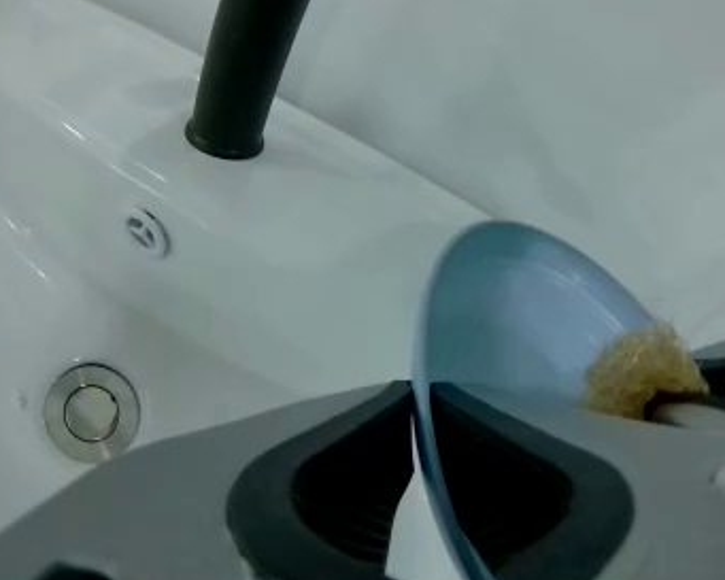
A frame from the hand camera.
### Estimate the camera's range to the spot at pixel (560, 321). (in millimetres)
Its depth is about 188 mm.

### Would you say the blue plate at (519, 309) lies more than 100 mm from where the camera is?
Yep.

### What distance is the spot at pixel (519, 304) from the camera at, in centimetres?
Around 17.7 cm.

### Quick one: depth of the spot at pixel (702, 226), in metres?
0.196 m.

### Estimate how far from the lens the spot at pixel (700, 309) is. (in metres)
Approximately 0.247 m.

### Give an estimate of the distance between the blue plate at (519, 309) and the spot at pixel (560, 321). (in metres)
The distance is about 0.040 m.

